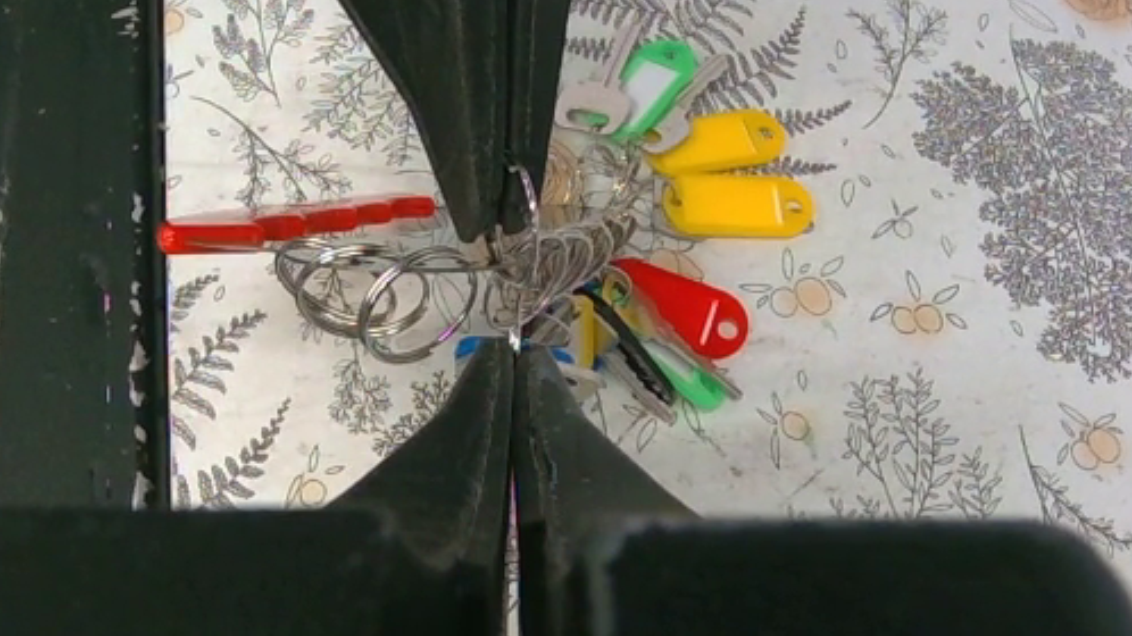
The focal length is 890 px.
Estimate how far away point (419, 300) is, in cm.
26.9
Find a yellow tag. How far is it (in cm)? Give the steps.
Pixel: (726, 141)
Edge pixels: (670, 150), (782, 132)
Size in the image = sqrt((782 - 670)^2 + (150 - 132)^2) = 113 px
Physical size ≈ 3.8 cm
Depth = focal length * physical size / size in the image = 890 * 3.8 / 113 = 29.9 cm
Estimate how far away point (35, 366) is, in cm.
25.4
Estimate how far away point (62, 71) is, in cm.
29.6
